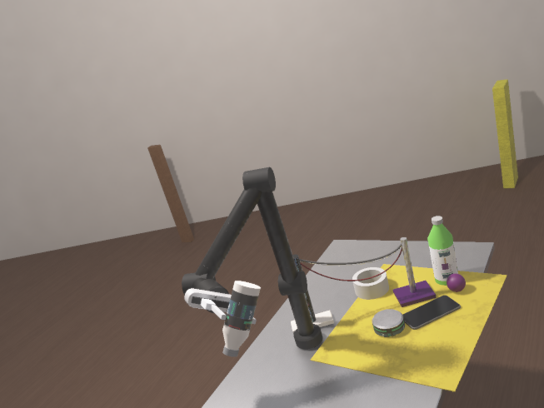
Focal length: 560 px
- depth from camera for the point at (335,282)
A) 3.83 m B) 1.80 m C) 8.12 m
- B
- which is nearer, the point at (510,380) or the bottle at (441,251)
A) the bottle at (441,251) B) the point at (510,380)
- A
- Let me know the depth of the can at (388,323).
A) 1.48 m B) 6.22 m C) 0.72 m D) 3.03 m
- A
